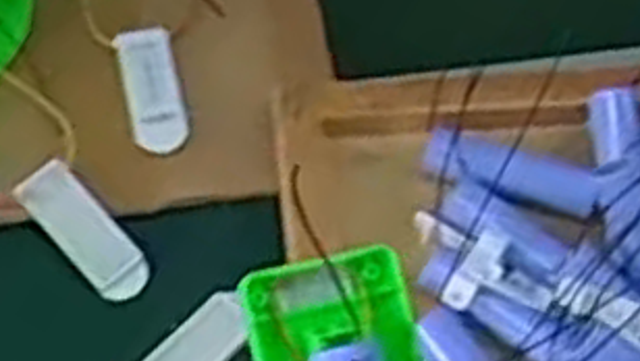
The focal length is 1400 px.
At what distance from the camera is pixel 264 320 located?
1.192 feet

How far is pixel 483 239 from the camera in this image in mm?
517

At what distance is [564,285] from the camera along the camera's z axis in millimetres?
481

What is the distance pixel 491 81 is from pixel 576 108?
0.119ft

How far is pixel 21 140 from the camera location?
54.0 centimetres

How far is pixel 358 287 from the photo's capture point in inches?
14.83

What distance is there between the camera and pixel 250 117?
549 millimetres

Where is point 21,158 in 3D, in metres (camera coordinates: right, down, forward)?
(-0.115, -0.008, 0.539)

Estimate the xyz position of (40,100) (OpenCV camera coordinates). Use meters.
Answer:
(-0.109, -0.031, 0.542)

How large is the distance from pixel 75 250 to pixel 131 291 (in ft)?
0.09

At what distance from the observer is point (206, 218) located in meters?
0.54

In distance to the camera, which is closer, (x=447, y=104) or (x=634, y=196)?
(x=634, y=196)

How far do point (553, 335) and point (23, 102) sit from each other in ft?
0.72

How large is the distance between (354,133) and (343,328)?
195 mm

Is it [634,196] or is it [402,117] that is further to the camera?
[402,117]

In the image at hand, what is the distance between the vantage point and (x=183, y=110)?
0.55 metres

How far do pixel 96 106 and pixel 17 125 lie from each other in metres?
0.03

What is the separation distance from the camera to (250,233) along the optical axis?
0.53m

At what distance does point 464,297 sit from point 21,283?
162mm

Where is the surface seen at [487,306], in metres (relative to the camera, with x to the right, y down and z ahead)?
(0.059, 0.044, 0.495)

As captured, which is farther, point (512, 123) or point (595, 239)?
point (512, 123)
